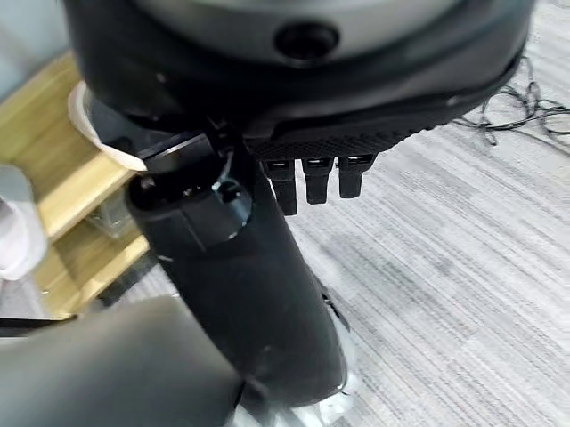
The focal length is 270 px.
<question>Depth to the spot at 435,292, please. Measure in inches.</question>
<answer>22.0</answer>
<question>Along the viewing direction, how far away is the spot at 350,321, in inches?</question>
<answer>22.0</answer>
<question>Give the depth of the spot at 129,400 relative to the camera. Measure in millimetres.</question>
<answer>105</answer>
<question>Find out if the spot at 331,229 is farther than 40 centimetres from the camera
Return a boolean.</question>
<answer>True</answer>
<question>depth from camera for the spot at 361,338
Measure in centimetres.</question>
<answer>54.3</answer>
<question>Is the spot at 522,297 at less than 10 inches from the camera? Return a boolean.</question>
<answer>False</answer>
